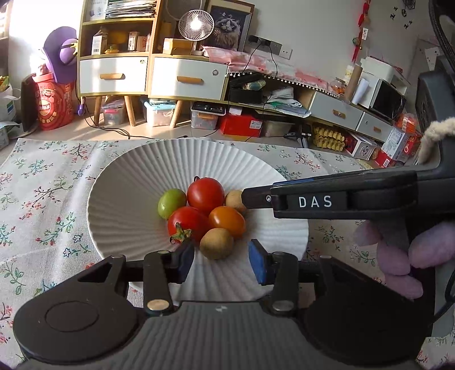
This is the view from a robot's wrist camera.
<question>teleop here, will the brown round fruit seen at (217, 243) fit between the pads at 5 cm open? Write 1 for yes and 0 for no.</question>
<answer>1</answer>
<question>Which of the white ribbed plate and the yellow-green tomato seen at (173, 199) is at the front, depth-wise?</question>
<answer>The white ribbed plate</answer>
<question>The yellow-green tomato seen at (173, 199) to the white ribbed plate seen at (125, 224), how far? Give it in centimeters.</question>
<answer>Roughly 5.1 cm</answer>
<question>what is distance of the brown round fruit seen at (217, 243) to the camera
Give it in centimeters.</question>
<answer>Roughly 16.5 cm</answer>
<question>What's the distance from my viewpoint to the orange tomato seen at (225, 217)? Give it in centimeters.</question>
<answer>Roughly 18.7 cm</answer>
